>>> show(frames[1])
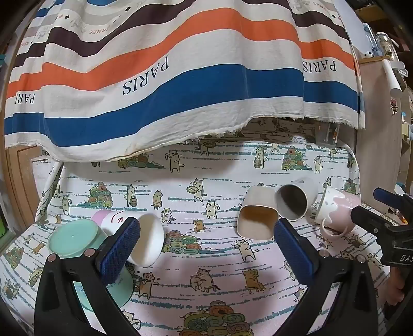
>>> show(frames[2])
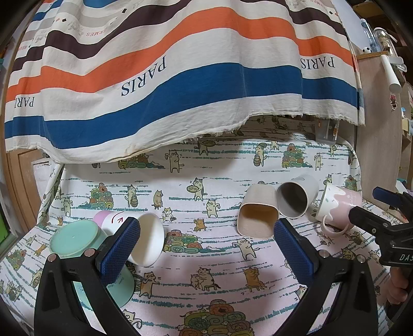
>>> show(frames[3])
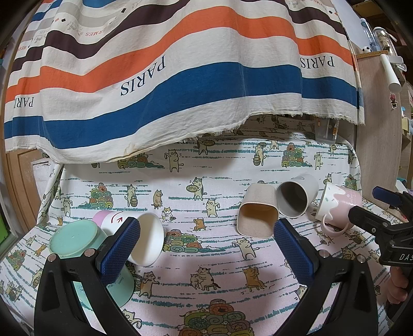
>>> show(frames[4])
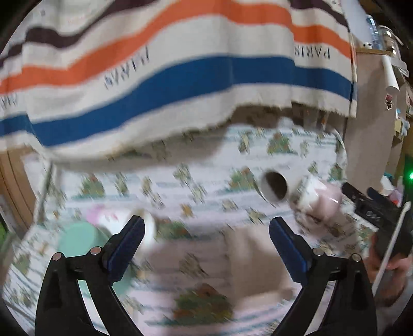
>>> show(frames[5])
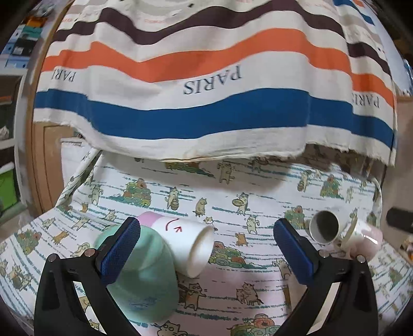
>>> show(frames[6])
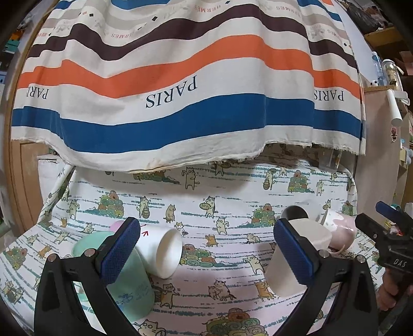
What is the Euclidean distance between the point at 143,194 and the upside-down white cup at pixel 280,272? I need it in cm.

32.2 cm

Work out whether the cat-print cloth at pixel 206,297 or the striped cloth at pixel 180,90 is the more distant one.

the striped cloth

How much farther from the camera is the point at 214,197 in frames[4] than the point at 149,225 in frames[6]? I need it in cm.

15.9 cm

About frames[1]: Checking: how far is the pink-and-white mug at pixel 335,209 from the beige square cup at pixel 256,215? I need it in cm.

16.3 cm

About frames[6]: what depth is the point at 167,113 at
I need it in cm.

28.7 cm

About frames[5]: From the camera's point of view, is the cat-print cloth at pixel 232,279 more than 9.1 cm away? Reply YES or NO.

YES

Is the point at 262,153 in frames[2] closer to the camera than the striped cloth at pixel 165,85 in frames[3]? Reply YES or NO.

NO

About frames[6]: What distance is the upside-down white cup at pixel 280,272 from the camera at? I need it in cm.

16.6 cm

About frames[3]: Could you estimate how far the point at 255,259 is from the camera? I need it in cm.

20.3 cm

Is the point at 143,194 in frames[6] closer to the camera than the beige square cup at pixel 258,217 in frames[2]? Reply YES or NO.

NO

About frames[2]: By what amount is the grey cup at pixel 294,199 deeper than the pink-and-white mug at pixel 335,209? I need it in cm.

12.6 cm

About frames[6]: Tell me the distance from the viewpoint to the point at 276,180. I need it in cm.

38.2 cm

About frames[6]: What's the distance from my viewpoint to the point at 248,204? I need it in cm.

38.4 cm

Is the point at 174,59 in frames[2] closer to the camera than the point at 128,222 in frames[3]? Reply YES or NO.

NO

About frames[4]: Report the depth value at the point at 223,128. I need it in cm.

34.6 cm

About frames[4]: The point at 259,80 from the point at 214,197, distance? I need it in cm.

28.1 cm

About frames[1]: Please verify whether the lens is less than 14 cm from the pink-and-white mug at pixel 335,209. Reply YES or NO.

NO

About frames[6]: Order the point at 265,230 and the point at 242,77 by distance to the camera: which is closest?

the point at 242,77

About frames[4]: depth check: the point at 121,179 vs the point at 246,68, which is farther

the point at 121,179

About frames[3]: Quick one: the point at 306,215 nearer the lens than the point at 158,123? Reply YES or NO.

NO

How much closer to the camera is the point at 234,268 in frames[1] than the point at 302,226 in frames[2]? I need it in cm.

7.4 cm

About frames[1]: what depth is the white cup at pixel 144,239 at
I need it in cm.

22.7 cm

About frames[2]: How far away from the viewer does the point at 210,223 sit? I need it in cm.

30.3 cm

